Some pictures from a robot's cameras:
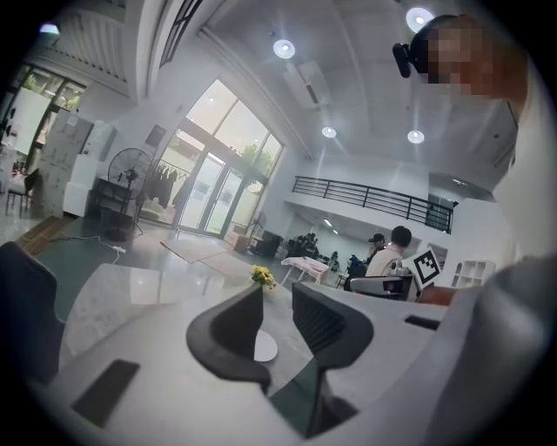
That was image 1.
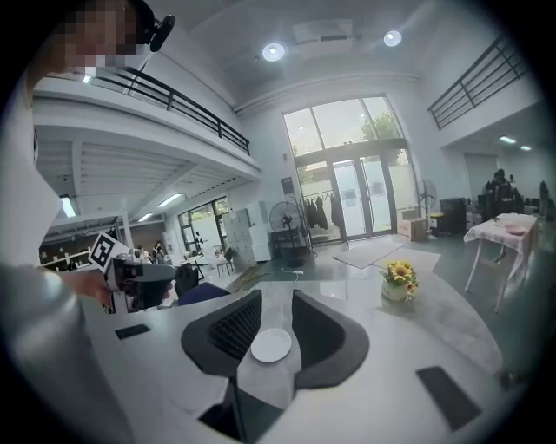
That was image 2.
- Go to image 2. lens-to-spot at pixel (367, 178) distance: 3.2 meters
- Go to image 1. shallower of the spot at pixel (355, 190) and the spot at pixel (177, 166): The spot at pixel (177, 166)
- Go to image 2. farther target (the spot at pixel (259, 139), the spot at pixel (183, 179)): The spot at pixel (259, 139)
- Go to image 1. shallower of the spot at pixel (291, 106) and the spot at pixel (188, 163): The spot at pixel (188, 163)
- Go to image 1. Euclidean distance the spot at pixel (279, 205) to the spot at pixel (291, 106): 3.9 meters
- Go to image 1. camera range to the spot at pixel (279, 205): 5.6 meters
